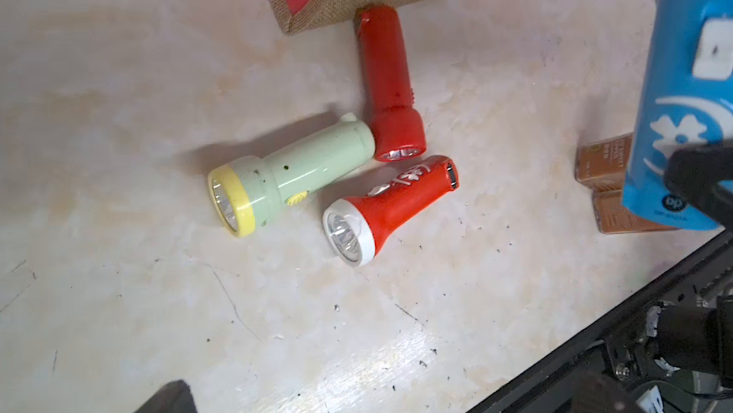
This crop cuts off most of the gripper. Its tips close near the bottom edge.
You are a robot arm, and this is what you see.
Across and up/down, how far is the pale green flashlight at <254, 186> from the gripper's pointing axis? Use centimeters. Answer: Aligning the claw with the pale green flashlight at <254, 186> in the gripper frame takes 7.9 centimeters left and 4.5 centimeters down.
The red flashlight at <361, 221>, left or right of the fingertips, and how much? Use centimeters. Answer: 1.4 centimeters left to line up with the red flashlight at <361, 221>.
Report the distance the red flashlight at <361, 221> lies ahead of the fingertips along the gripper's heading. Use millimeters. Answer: Still 188 millimeters.
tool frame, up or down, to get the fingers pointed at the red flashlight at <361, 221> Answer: In the gripper frame, the vertical direction toward the red flashlight at <361, 221> is down.
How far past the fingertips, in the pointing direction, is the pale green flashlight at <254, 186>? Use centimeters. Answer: That'd be 17.2 centimeters.
